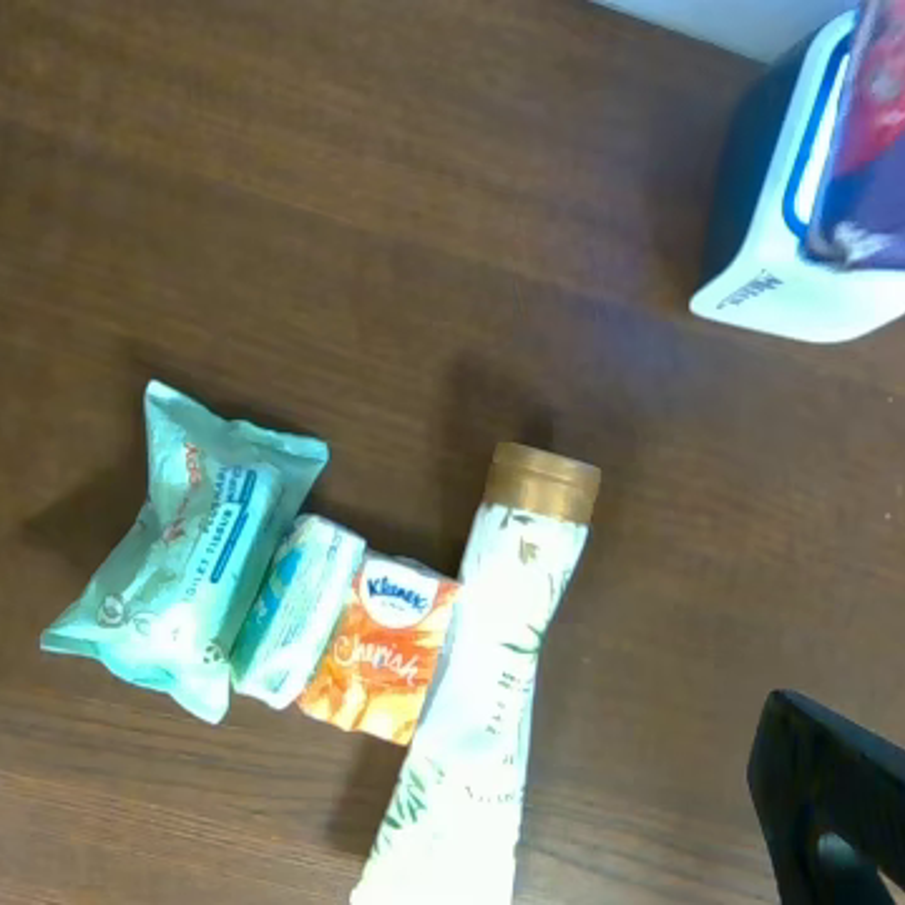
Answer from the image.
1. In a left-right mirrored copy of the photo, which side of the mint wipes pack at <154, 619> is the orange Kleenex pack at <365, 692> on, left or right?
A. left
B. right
A.
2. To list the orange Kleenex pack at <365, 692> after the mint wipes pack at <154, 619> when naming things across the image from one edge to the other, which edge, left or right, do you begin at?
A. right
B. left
B.
